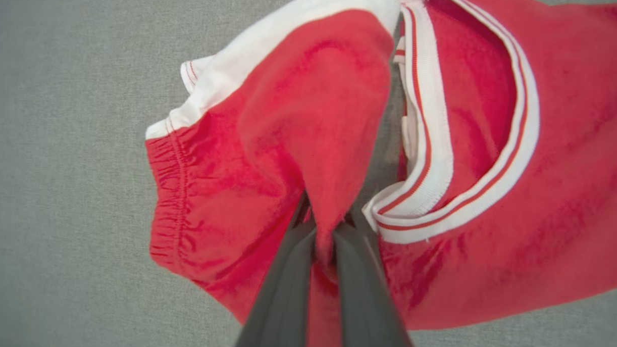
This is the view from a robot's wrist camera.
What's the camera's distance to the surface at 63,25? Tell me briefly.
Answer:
Looks like 9.9 inches.
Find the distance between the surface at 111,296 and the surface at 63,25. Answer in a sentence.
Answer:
My estimate is 11.1 inches.
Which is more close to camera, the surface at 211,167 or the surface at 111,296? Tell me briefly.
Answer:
Looks like the surface at 211,167.
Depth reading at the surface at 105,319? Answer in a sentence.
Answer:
The surface at 105,319 sits about 9.2 inches away.
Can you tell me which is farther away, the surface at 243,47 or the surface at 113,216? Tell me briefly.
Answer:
Farther: the surface at 113,216
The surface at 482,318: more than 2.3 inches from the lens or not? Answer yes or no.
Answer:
Yes.
